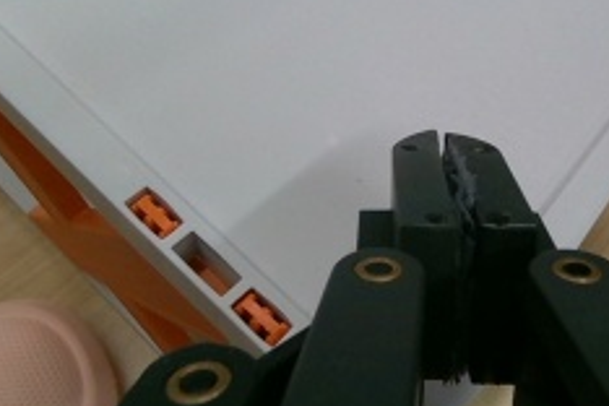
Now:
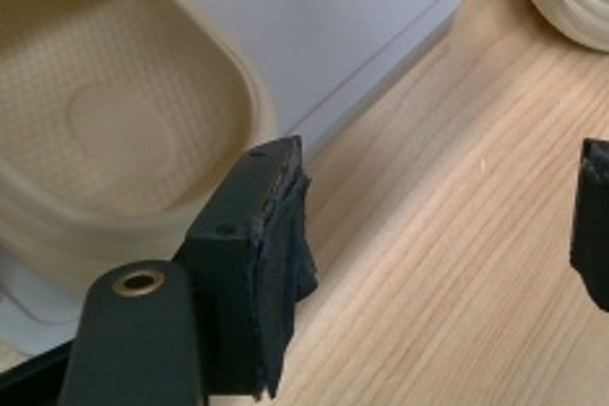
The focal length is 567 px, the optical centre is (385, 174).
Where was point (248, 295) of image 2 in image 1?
on the gripper
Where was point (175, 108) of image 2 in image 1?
hidden
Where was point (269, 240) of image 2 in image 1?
on the gripper
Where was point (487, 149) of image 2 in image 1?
hidden
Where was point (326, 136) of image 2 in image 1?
hidden
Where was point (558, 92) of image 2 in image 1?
out of view
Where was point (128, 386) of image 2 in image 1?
on the gripper
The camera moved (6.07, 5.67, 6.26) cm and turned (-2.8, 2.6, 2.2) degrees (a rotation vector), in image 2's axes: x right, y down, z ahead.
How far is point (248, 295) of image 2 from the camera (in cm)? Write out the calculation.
Match in image 1: it moves with the camera, so can't triangulate
Depth ~ 7.4 cm
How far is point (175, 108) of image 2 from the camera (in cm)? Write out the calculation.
Match in image 1: hidden, so can't triangulate
Depth ~ 17.8 cm
